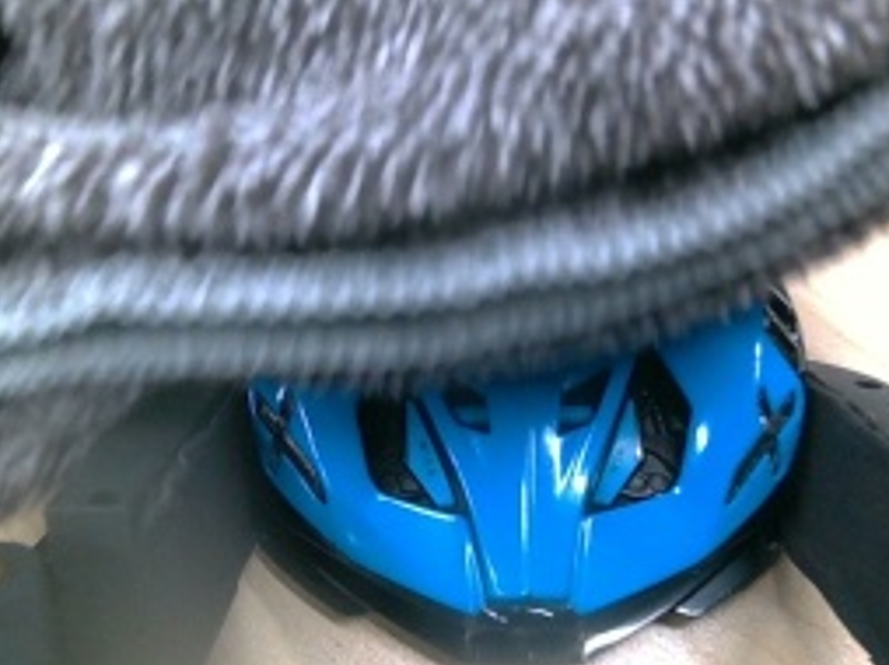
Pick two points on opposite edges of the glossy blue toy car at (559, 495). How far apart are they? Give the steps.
Real span ≈ 6.5 cm
Opposite edges: (266, 547), (790, 455)
Span in the image = sqrt((790 - 266)^2 + (547 - 455)^2) = 532 px
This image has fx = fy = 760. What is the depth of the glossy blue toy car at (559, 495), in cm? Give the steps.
Distance = focal length * real span / span in the image = 760 * 6.5 / 532 = 9.3 cm
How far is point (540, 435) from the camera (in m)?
0.088
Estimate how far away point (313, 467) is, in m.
0.087
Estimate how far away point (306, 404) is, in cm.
8.8
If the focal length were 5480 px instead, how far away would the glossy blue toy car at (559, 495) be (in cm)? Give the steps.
Distance = focal length * real span / span in the image = 5480 * 6.5 / 532 = 67.0 cm
